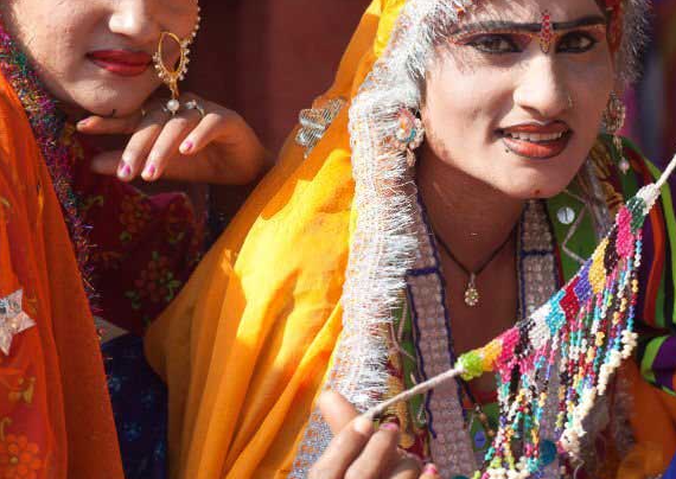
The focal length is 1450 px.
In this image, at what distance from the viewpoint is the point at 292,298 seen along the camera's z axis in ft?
8.87

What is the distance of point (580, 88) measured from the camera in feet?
8.70

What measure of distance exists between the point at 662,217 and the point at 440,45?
581 mm

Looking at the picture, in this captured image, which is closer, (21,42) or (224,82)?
(21,42)

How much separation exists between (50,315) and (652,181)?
1.26 metres

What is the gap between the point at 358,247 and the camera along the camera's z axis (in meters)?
2.71

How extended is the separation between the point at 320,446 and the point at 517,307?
552 mm

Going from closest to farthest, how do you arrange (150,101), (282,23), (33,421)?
(33,421) < (150,101) < (282,23)

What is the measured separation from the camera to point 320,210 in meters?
2.75

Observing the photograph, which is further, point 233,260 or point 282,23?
point 282,23

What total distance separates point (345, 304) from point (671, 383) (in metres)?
0.70

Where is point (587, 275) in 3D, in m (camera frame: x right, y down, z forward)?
(0.46, 0.07, 2.65)

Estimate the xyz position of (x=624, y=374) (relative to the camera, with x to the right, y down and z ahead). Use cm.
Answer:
(58, 27, 292)

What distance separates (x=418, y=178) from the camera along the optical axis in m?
2.86

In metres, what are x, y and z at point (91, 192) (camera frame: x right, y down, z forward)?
(-0.52, -0.10, 3.08)

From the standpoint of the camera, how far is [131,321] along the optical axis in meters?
3.15

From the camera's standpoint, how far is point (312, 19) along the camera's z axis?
18.8 ft

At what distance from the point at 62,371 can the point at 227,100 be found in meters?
3.32

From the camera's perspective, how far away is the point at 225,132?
284 centimetres

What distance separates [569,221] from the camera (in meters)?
2.93

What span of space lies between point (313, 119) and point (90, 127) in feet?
1.45

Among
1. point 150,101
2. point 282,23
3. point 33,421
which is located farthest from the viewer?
point 282,23

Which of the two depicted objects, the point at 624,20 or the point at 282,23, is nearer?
the point at 624,20
